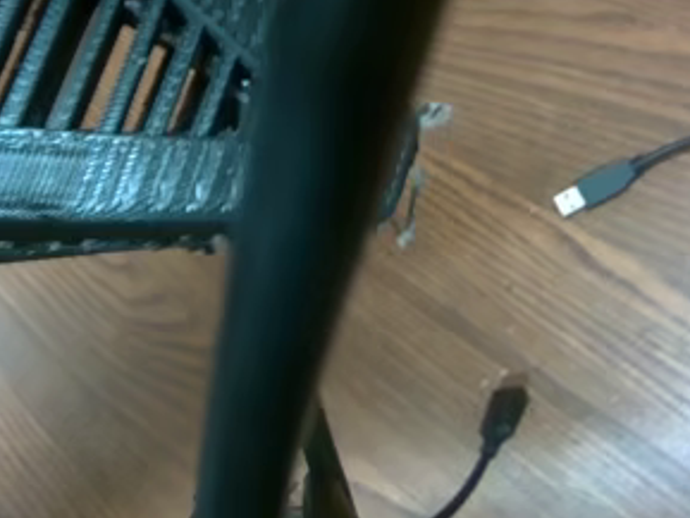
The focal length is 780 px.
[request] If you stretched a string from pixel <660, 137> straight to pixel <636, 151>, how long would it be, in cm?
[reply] 1.4 cm
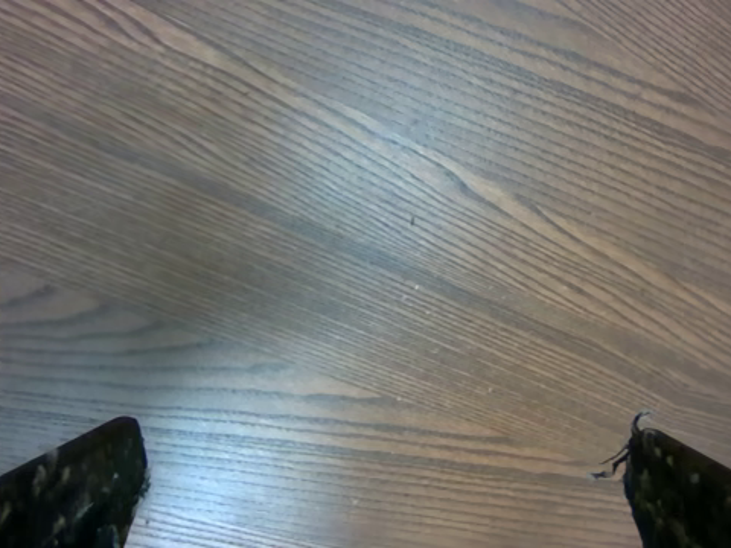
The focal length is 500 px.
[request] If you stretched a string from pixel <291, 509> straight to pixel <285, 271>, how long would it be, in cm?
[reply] 17.0 cm
